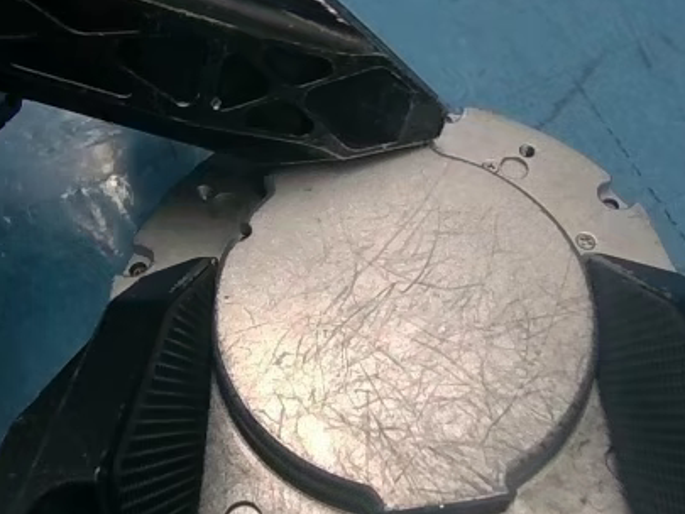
Give me the depth of the motor housing at <408, 337>. Report lengths in centimetres. The depth is 9.4 cm.
From the camera, how far is the spot at <450, 178> (centimetres)? Maybe 10.8 cm.
Say which is more distant from the camera: the spot at <574, 73> or the spot at <406, 131>. The spot at <574, 73> is more distant.
Distance of the spot at <350, 286> from the lens (centimetres)? Maybe 9.8 cm.
